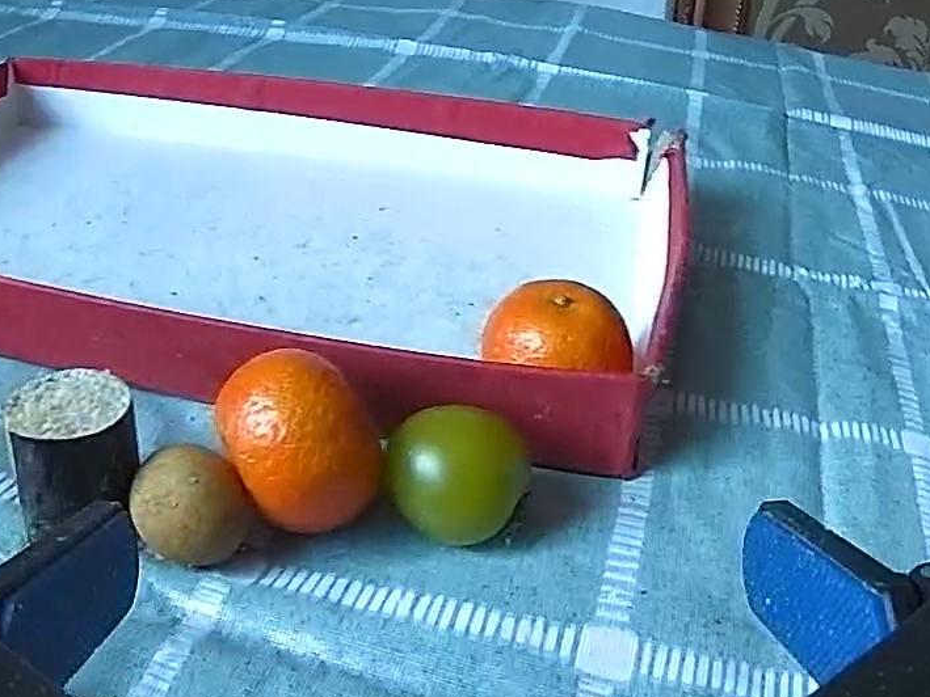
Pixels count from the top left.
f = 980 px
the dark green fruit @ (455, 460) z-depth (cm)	22.8
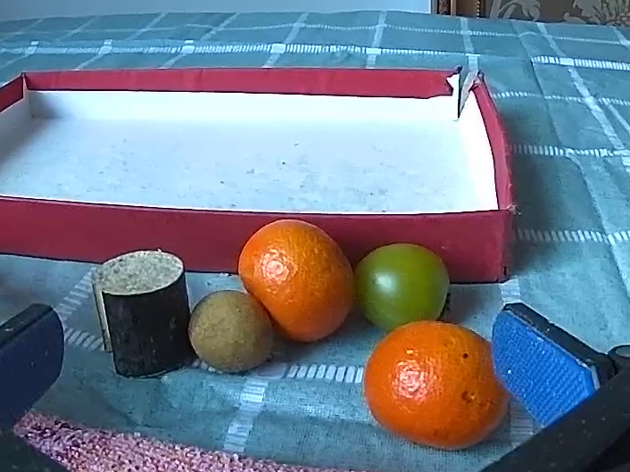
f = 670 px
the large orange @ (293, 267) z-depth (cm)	22.6
